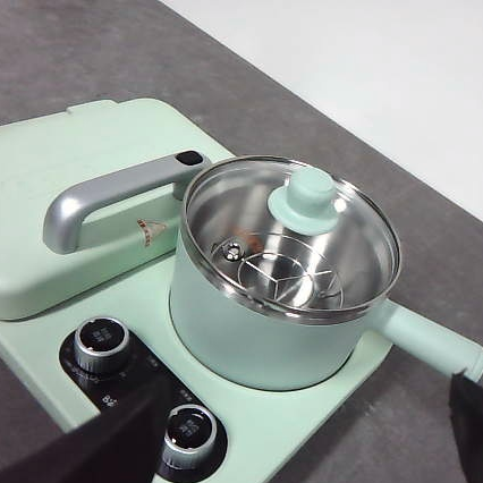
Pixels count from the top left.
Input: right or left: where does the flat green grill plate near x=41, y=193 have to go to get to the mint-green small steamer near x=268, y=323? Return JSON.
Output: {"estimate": "right"}
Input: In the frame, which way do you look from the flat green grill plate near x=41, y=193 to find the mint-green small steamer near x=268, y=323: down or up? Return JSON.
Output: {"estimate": "down"}
